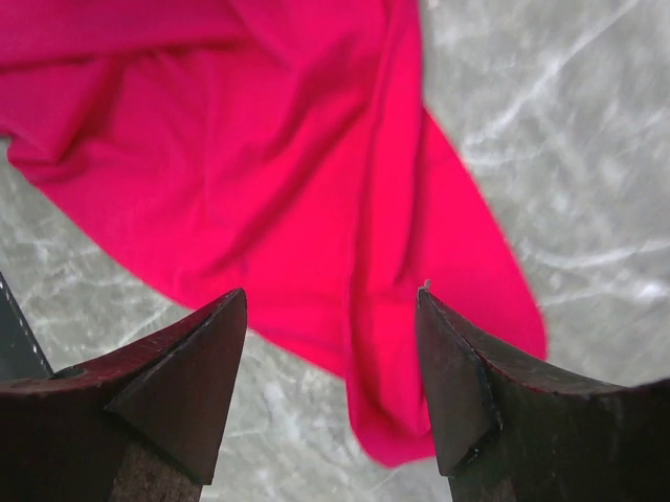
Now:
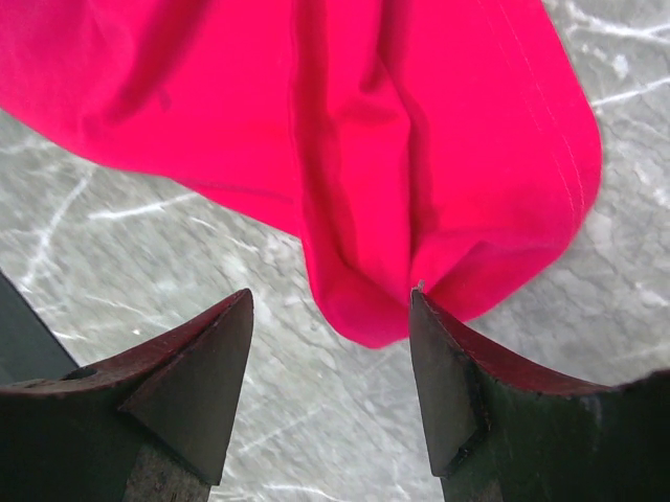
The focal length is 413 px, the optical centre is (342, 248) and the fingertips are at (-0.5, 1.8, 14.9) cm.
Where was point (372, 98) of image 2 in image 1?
[399, 289]
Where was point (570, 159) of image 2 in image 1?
[525, 338]
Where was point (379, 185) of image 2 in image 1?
[399, 345]
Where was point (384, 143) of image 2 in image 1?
[405, 318]
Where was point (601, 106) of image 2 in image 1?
[544, 305]
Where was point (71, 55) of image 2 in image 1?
[176, 230]
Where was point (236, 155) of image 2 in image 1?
[292, 311]
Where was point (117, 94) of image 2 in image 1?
[213, 262]
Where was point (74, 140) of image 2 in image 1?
[168, 288]
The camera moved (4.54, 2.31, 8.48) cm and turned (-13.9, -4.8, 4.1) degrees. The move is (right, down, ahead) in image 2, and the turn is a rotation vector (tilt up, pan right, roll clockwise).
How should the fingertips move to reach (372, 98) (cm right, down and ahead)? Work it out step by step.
Same point in image 1: (399, 289)
Lens distortion: small
With the camera's turn undone = (399, 289) rotated by (13.9, 4.8, -4.1) degrees = (435, 183)
Parallax in y = 183 - 98 = 85 px
Pixels from centre = 183 - 248 = -65 px
Depth = (focal length * move down - pixels from centre * move ahead) / parallax = (413 * 2.31 - (-65) * 8.48) / 85 = (954.03 - (-551.2)) / 85 = 1505.23 / 85 = 17.7 cm
Right of the camera = (x - centre x) * depth / focal length = (372 - 342) * 17.7 / 413 = 1.3 cm
Down from the camera = (y - centre y) * depth / focal length = (98 - 248) * 17.7 / 413 = -6.4 cm
Offset = (right, down, depth) - fingertips = (1.3, -6.4, 17.7) - (-0.5, 1.8, 14.9) = (1.8, -8.2, 2.8) cm
If I closed now, would that point be between the fingertips? no
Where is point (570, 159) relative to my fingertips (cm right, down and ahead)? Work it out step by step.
Same point in image 1: (525, 338)
Lens distortion: small
With the camera's turn undone = (525, 338) rotated by (13.9, 4.8, -4.1) degrees = (567, 223)
Parallax in y = 223 - 159 = 64 px
Pixels from centre = 223 - 248 = -25 px
Depth = (focal length * move down - pixels from centre * move ahead) / parallax = (413 * 2.31 - (-25) * 8.48) / 64 = (954.03 - (-212)) / 64 = 1166.03 / 64 = 18.2 cm
Right of the camera = (x - centre x) * depth / focal length = (570 - 342) * 18.2 / 413 = 10.0 cm
Down from the camera = (y - centre y) * depth / focal length = (159 - 248) * 18.2 / 413 = -3.9 cm
Offset = (right, down, depth) - fingertips = (10.0, -3.9, 18.2) - (-0.5, 1.8, 14.9) = (10.5, -5.7, 3.3) cm
If I closed now, would that point be between the fingertips? no
